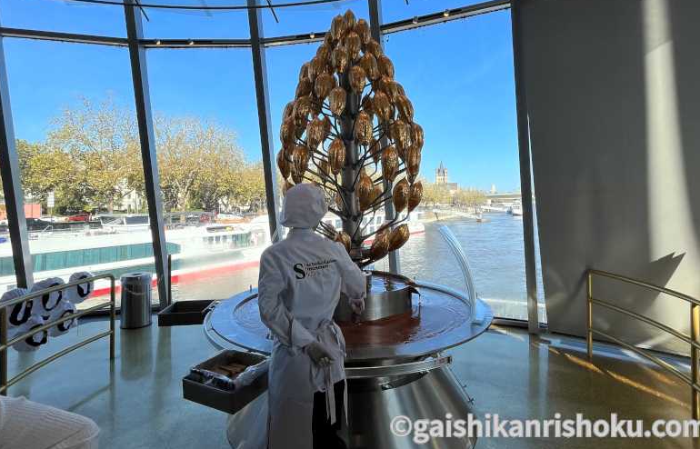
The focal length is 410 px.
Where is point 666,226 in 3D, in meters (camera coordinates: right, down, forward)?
(3.18, 0.02, 4.10)

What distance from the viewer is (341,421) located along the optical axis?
2.14 m

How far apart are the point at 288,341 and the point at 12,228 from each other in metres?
5.24

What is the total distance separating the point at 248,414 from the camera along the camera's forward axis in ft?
9.60

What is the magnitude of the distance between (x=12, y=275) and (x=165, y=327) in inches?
85.6

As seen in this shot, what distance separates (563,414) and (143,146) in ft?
19.1

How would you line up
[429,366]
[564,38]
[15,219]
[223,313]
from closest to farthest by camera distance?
[429,366] → [223,313] → [564,38] → [15,219]

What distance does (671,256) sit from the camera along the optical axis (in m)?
4.09

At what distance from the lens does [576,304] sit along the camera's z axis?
4.74 metres

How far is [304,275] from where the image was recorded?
2075 millimetres

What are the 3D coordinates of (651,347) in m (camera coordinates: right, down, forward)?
(3.24, 1.33, 4.39)

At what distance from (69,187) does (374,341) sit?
17.7ft

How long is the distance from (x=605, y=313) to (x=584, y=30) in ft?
10.1

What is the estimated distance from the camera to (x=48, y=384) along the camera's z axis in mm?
3911

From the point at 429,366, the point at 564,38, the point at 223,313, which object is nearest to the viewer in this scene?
the point at 429,366

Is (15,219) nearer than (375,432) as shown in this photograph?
No

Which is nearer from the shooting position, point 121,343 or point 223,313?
point 223,313

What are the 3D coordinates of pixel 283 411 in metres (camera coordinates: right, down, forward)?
(-0.33, 0.94, 2.06)

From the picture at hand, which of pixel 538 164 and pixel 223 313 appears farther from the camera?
pixel 538 164

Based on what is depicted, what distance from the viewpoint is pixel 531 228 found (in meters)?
4.96

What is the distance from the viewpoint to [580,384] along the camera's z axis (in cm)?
372

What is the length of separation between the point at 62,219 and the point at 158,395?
3.62 metres

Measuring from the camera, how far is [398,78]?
5.64 meters
